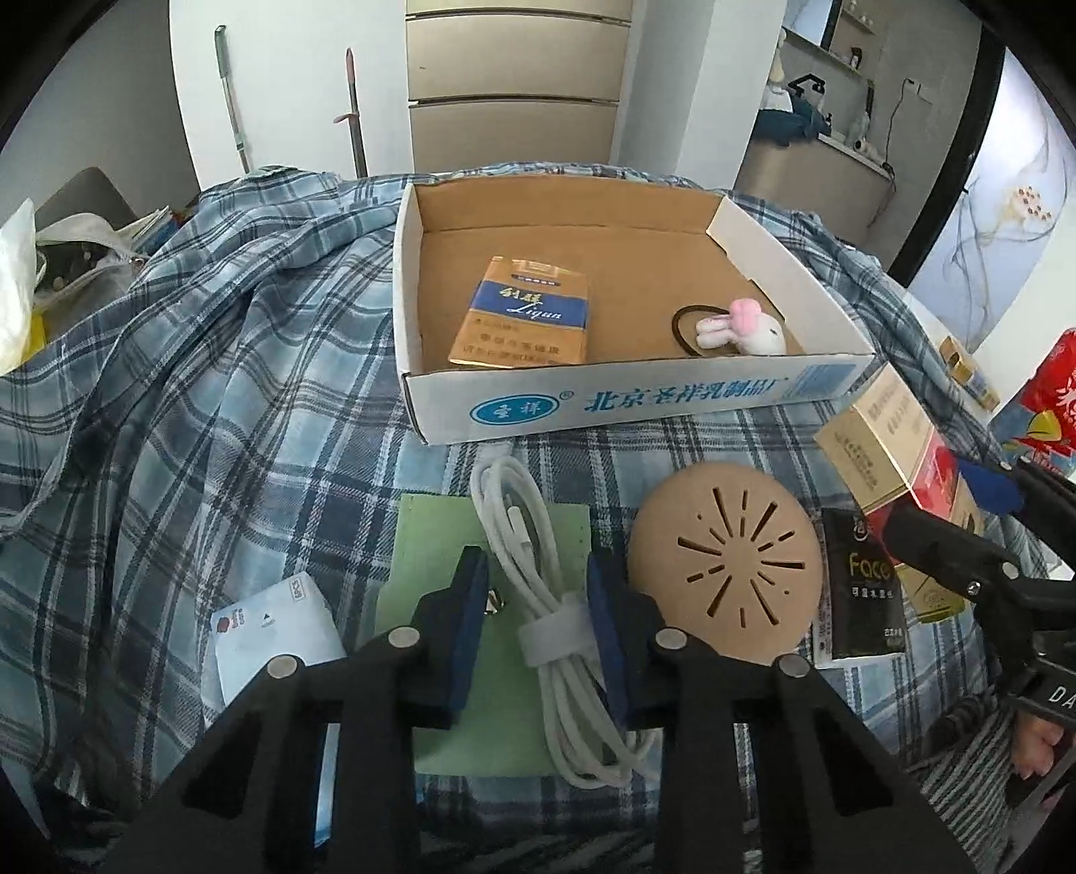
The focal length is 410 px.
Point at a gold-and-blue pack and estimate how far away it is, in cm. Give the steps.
Location: (524, 316)
Endpoints: (468, 309), (586, 320)
Span in pixels = sqrt((586 - 468)^2 + (320 - 309)^2) = 119 px
Actual span ≈ 5.3 cm
Distance from the camera = focal length * actual span / span in pixels = 410 * 5.3 / 119 = 18.3 cm
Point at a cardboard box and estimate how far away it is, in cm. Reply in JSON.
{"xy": [656, 250], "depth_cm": 26.1}
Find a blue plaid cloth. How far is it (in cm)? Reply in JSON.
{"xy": [214, 438], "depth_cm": 13.6}
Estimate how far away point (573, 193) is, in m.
0.25
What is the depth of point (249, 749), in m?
0.04
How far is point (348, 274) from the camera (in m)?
0.21
